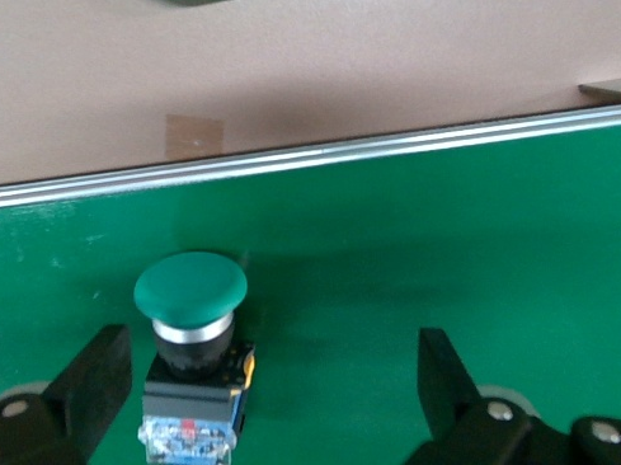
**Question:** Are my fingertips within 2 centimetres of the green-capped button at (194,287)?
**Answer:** No.

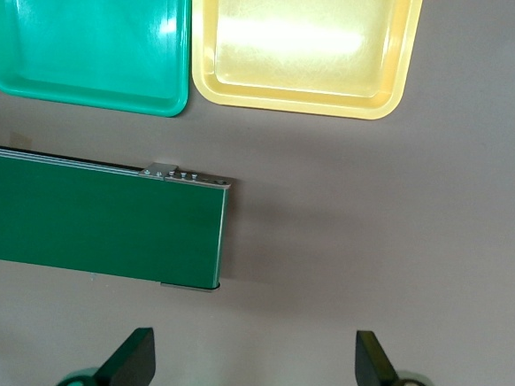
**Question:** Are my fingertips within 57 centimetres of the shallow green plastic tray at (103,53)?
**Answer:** Yes.

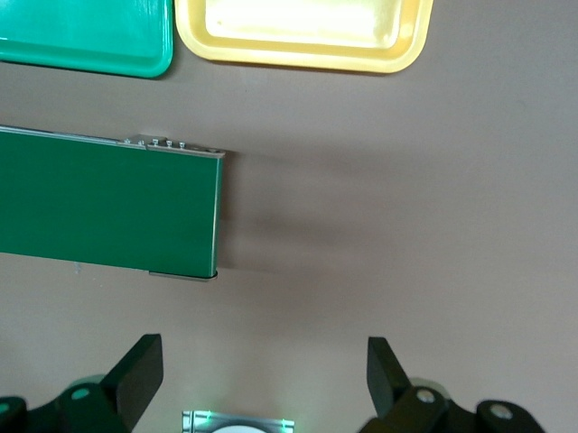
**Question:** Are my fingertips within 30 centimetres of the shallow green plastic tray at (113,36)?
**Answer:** No.

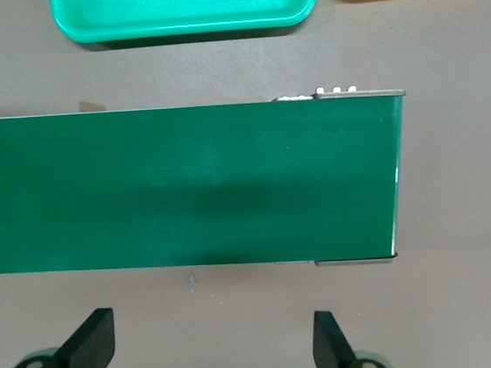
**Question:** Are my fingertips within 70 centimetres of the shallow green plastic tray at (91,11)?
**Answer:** Yes.

